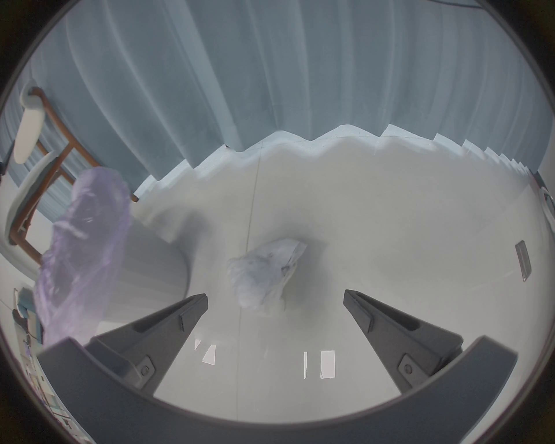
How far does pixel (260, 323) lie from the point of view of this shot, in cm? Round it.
Roughly 21 cm.
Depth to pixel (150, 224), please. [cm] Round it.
Roughly 40 cm.
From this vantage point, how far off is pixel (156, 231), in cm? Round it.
Roughly 38 cm.
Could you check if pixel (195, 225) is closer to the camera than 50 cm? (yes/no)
Yes.
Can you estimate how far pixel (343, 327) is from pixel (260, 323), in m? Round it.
Roughly 0.13 m.
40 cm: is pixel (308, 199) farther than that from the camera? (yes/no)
No.
